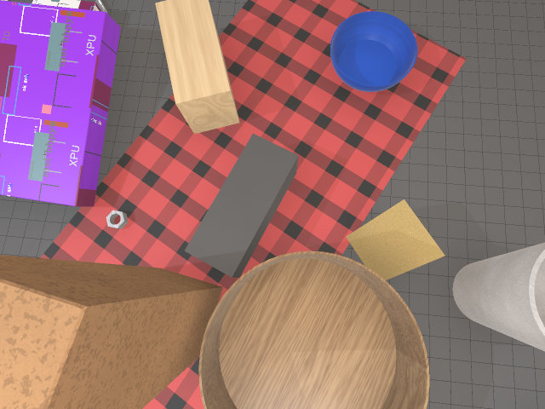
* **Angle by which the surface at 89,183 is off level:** 90 deg
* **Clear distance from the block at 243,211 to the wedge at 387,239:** 7 cm
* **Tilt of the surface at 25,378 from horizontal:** 0 deg
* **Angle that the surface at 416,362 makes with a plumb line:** 0 deg
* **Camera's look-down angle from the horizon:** 77 deg
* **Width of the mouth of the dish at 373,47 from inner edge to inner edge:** 8 cm
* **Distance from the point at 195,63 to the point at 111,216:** 16 cm
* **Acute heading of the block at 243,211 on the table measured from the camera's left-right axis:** 62 deg
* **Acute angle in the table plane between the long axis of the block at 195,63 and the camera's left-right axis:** 76 deg
